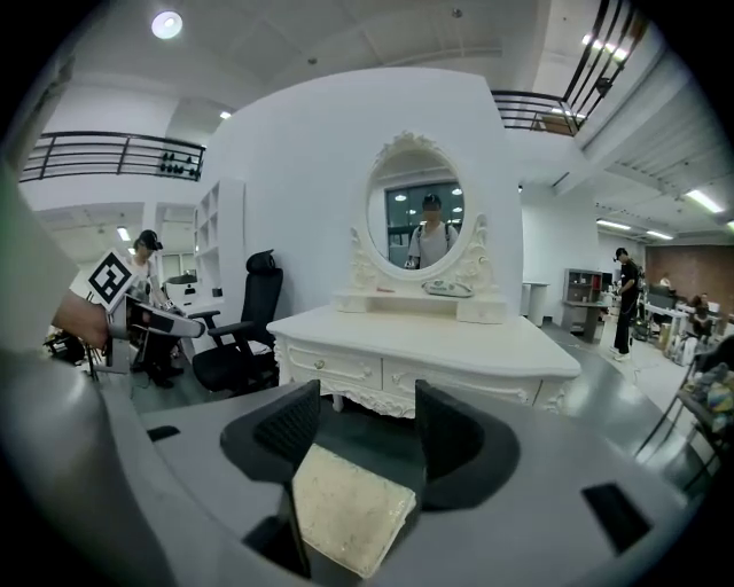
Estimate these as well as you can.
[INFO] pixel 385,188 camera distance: 30 inches
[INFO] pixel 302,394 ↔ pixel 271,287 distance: 45 inches
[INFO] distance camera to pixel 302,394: 3 inches
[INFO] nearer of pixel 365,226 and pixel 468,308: Pixel 468,308
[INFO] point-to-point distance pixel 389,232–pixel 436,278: 12 inches
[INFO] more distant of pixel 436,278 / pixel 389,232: Pixel 389,232
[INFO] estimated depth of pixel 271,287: 42 inches
